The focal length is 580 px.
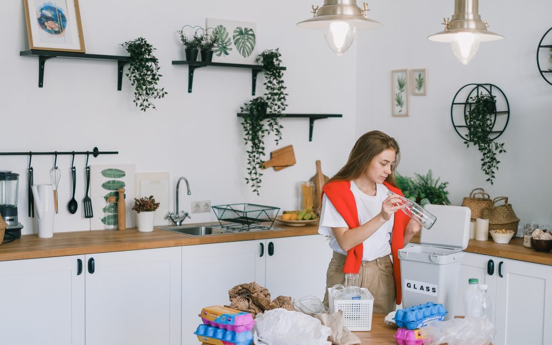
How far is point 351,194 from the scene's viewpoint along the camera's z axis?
2.75 meters

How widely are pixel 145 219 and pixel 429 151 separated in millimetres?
2223

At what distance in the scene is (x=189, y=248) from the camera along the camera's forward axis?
144 inches

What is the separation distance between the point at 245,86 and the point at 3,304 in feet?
7.61

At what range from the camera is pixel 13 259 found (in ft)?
10.1

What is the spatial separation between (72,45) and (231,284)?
187 centimetres

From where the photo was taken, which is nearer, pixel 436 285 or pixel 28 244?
pixel 436 285

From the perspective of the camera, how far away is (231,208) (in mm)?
4258

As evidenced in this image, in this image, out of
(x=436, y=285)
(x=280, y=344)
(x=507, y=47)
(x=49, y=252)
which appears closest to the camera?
(x=280, y=344)

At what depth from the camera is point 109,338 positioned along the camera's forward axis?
3.41 metres

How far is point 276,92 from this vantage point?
452 cm

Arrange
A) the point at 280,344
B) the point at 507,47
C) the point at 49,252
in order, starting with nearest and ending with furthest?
the point at 280,344, the point at 49,252, the point at 507,47

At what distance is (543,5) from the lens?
3.74 m

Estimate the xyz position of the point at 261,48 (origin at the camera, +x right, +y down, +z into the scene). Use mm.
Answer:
(-111, -975, 4543)

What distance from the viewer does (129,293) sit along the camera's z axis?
3461 millimetres

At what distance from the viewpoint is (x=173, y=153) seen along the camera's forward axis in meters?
4.19

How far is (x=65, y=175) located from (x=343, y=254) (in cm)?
202

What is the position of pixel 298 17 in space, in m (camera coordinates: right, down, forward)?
(0.19, -1.27, 4.74)

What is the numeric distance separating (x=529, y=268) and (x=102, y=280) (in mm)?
2470

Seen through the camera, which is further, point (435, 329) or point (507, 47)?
point (507, 47)

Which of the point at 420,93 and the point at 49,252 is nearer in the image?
the point at 49,252

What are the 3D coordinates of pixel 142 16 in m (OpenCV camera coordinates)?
(-0.93, -1.09, 4.01)

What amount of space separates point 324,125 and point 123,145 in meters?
1.75
